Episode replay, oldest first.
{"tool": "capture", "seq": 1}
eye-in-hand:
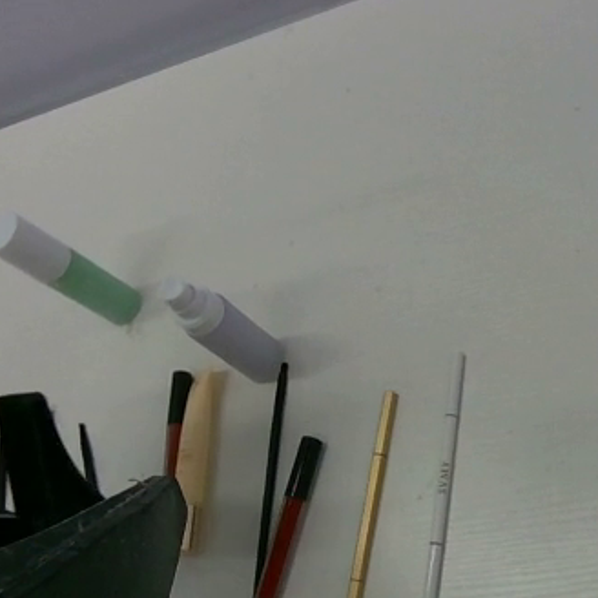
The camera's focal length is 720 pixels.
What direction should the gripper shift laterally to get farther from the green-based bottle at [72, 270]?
Right
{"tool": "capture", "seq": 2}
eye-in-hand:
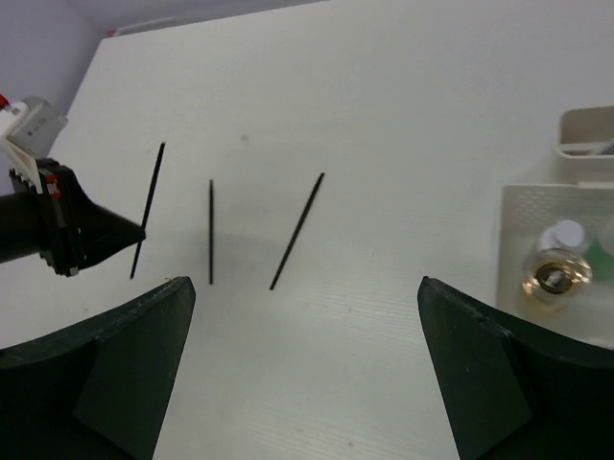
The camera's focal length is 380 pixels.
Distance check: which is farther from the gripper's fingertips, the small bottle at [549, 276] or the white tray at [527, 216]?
The white tray
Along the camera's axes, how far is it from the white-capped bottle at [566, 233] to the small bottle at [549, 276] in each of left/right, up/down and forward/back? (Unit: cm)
1.1 cm left; 3.1 cm down; 0.2 cm forward
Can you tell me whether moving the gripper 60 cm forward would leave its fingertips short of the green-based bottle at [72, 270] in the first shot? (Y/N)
N
